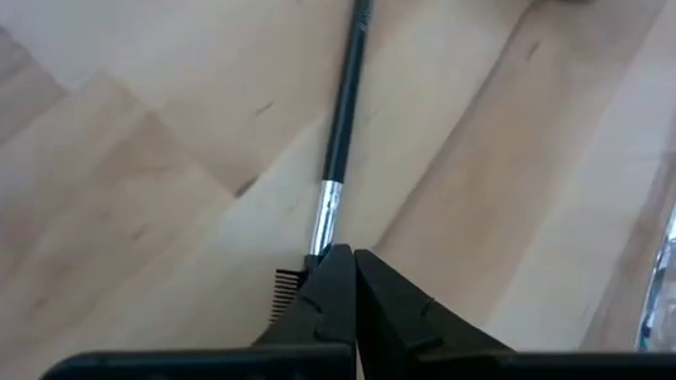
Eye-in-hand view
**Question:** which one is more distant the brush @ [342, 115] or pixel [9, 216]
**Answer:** the brush @ [342, 115]

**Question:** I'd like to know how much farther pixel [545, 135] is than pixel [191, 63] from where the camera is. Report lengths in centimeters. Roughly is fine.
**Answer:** roughly 6 centimetres

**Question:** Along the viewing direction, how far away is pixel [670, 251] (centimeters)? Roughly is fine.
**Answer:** roughly 19 centimetres

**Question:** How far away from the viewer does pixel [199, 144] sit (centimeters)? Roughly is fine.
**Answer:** roughly 10 centimetres

